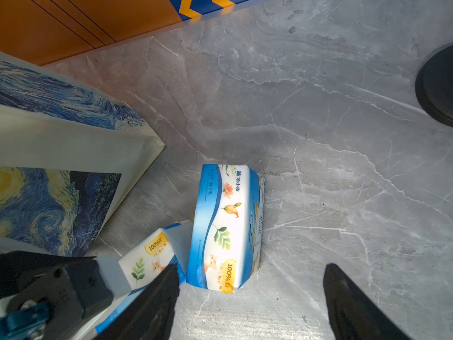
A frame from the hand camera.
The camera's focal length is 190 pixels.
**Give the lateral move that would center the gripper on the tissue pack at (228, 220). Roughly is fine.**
3 centimeters left.

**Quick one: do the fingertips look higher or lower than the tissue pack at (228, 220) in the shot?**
Lower.

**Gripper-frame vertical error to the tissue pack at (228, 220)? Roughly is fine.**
6 centimeters down.

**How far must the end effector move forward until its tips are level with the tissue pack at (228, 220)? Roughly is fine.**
About 11 centimeters.

